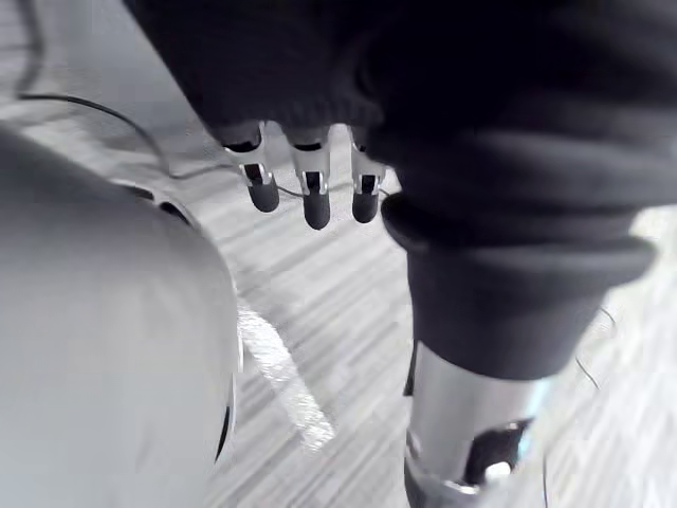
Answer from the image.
distance from camera to the surface at (58,423)? In centimeters, please. No need to be exact. Just the number. -> 11
the depth at the surface at (305,405)? In centimeters, please. No need to be exact. Just the number. -> 65
How far does the camera sit from the surface at (59,328)? In centimeters, please. No need to be exact. Just the number. -> 12
From where the camera sits, does the surface at (286,220) lie nearer than the surface at (504,325)? Yes or no? -> No.
